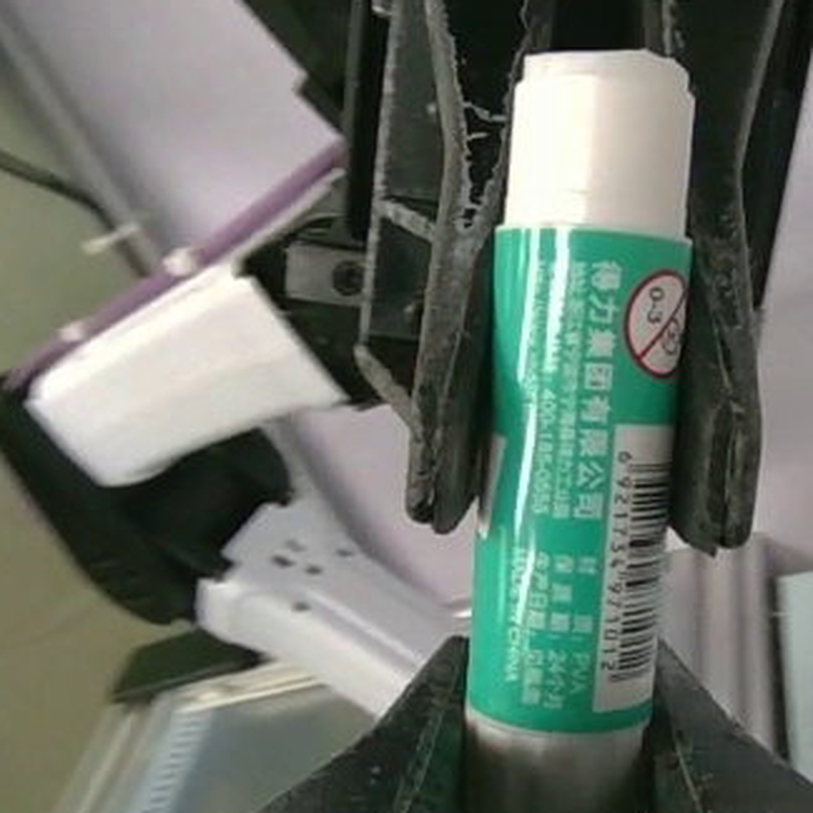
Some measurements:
**How wide must the gripper open to fit around the green printed label?**
17 mm

**Report the longest visible dimension of the green printed label.
[a] 218 mm
[b] 77 mm
[c] 46 mm
[d] 130 mm**
c

**If I'm looking through this camera, how far away is the green printed label?
[a] 96 mm
[b] 290 mm
[c] 167 mm**
a

